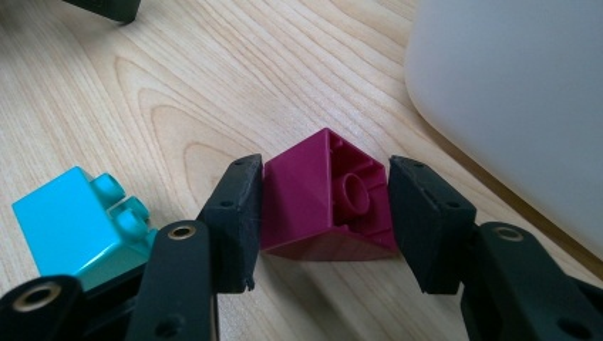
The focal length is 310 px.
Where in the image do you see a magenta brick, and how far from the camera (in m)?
(320, 203), 0.073 m

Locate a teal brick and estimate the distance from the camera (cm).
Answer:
(70, 225), 7.9 cm

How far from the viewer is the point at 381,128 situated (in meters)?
0.129

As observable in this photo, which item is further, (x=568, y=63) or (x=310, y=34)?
(x=310, y=34)

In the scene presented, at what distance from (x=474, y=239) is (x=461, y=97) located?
0.158ft

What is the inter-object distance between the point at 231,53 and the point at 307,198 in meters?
0.112

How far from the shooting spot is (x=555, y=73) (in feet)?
0.226

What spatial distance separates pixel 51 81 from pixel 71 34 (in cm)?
3.8

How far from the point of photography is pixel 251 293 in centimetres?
9.8

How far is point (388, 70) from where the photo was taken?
14.6cm

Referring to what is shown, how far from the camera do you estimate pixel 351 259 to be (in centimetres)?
9.9

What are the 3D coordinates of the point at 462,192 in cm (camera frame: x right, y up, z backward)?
(5.9, -0.8, -11.2)

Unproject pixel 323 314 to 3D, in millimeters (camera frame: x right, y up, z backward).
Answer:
(7, -44, -94)

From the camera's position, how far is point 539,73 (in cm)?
7.2

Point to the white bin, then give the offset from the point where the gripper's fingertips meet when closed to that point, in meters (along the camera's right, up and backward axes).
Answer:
(512,107), offset (0.048, 0.023, 0.030)

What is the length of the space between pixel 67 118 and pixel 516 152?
0.587 ft

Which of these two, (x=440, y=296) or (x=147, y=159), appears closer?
(x=440, y=296)

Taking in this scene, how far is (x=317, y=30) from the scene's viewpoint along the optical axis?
0.164 m

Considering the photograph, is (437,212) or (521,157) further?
(521,157)

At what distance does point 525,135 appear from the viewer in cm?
8.3
